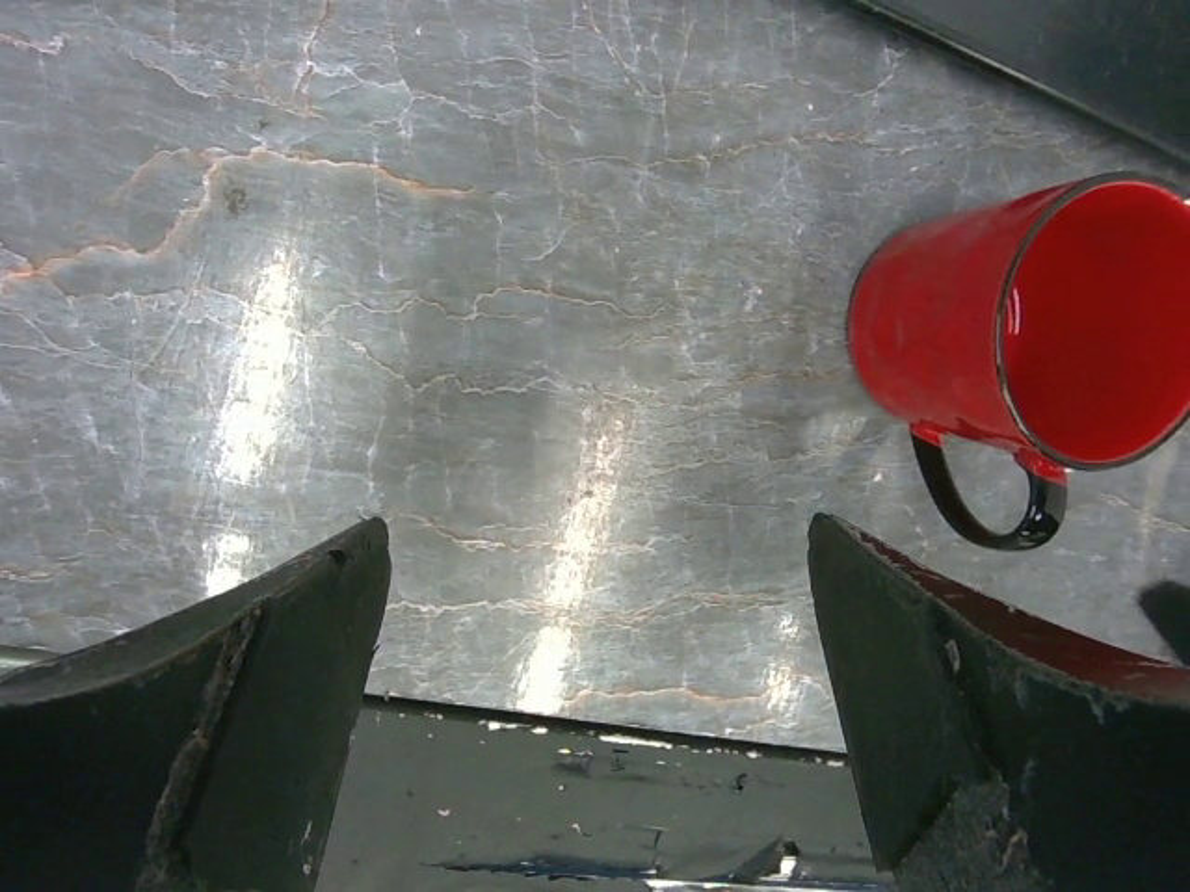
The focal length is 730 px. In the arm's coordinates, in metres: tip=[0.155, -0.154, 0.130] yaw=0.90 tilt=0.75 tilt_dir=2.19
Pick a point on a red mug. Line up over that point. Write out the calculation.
Red mug: at (1084, 344)
Going straight down, the gripper lands at: (512, 454)
Offset right in the image: about 0.206 m
Offset up in the image: about 0.041 m
Image right, in the arm's axes = (cos(yaw), sin(yaw)) = (cos(0.90), sin(0.90)) = (0.622, 0.783)
Image up, in the arm's axes = (-sin(yaw), cos(yaw)) = (-0.783, 0.622)
Move = offset right * image right + offset up * image up = 0.206 * (0.622, 0.783) + 0.041 * (-0.783, 0.622) = (0.096, 0.187) m
Target = tip + move = (0.155, -0.154) + (0.096, 0.187) = (0.251, 0.033) m
Length of the move = sqrt(0.096^2 + 0.187^2) = 0.210 m
Lined up to begin with (within 0.02 m)? 0.210 >= 0.02, so no
